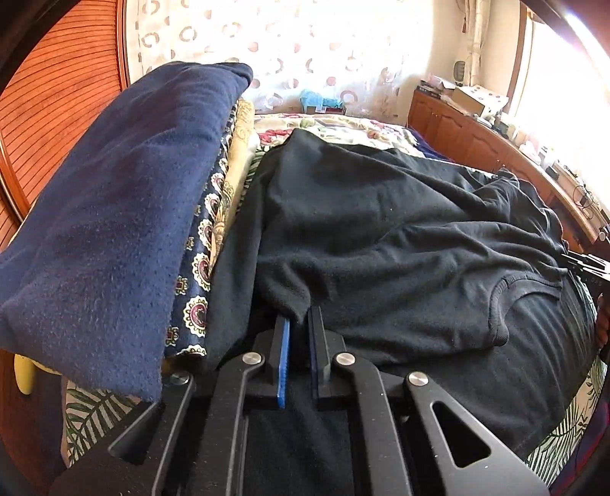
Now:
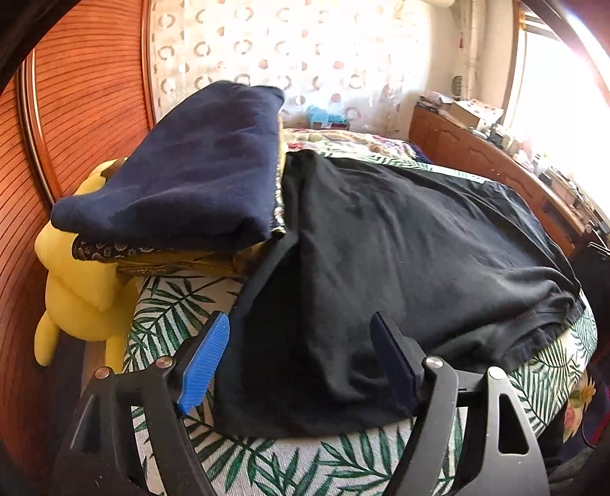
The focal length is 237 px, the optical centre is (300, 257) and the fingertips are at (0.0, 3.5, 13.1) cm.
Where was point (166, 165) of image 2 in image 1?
[62, 206]
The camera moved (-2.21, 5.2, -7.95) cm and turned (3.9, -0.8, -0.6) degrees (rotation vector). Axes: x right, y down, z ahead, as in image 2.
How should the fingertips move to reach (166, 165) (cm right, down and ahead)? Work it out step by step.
In image 1: (62, 206)
Lens distortion: too large to triangulate
Depth by eye: about 15.8 cm
Right of the camera: about -10.7 cm
Down from the camera: about -7.4 cm
Offset = (right, down, depth) - fingertips = (-10.7, -7.4, 15.8) - (0.0, 3.5, 13.1) = (-10.7, -10.9, 2.7) cm
If I closed now, would that point be between the fingertips? no
